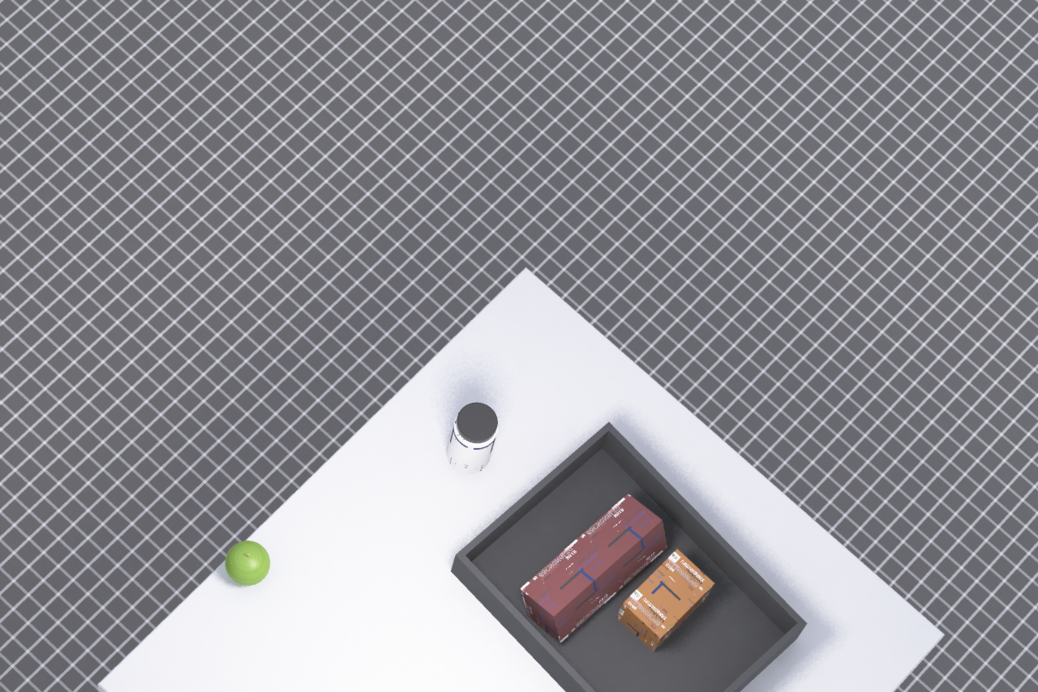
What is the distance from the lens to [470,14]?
554.1 cm

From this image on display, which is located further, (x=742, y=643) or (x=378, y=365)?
(x=378, y=365)

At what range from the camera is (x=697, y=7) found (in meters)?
5.596

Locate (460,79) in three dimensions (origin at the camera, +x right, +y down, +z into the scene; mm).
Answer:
(-105, -474, 5489)

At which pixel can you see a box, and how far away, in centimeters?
(594, 567), 428.6 centimeters

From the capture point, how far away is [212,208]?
5.343 m

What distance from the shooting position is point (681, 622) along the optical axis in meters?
4.347

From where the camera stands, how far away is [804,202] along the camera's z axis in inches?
215.38

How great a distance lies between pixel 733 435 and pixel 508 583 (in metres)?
1.027

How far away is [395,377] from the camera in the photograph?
17.262ft

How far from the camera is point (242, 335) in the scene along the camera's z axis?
526.0 cm

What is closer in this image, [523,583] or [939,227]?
[523,583]

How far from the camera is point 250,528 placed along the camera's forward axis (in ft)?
16.835

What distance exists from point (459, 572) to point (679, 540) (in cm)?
32.5

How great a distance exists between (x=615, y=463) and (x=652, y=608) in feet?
0.819

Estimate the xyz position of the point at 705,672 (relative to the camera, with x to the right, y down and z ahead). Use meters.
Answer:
(0.263, 0.458, 4.334)

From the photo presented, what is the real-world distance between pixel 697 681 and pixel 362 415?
1.097m
